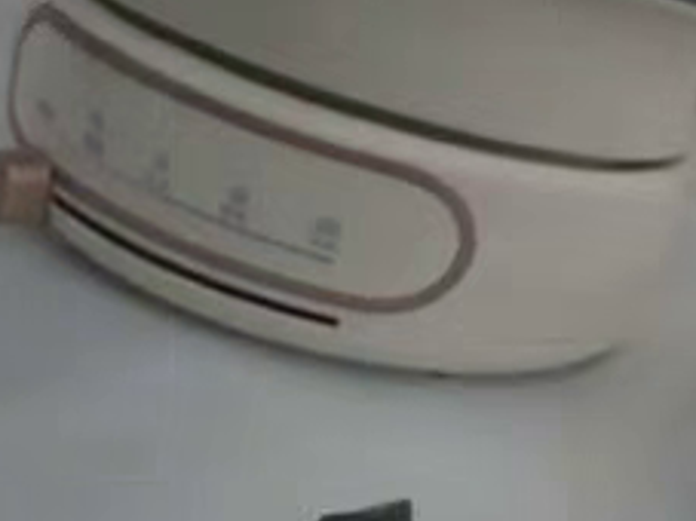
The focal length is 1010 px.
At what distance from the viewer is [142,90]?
13.17 inches

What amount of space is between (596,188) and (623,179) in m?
0.015

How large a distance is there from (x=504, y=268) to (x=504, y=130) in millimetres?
47

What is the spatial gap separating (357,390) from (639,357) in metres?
0.145

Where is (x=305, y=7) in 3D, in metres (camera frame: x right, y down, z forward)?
(-0.011, -0.073, 0.303)

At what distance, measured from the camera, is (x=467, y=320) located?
0.340 metres

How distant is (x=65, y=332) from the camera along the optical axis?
0.336 m

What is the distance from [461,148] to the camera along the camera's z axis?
319mm

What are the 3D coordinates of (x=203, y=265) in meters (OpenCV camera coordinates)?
(-0.043, 0.002, 0.338)

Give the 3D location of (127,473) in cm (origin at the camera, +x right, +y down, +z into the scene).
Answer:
(-5.5, 5.6, 28.2)

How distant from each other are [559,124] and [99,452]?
0.165m

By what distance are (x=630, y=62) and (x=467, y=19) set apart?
0.191 ft

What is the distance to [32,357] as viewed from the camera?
1.049 ft

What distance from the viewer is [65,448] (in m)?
0.287

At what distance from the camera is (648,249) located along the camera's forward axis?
1.220 ft

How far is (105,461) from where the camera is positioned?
0.934 ft

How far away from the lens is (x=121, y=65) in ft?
1.110

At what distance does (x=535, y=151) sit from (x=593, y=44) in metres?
0.040
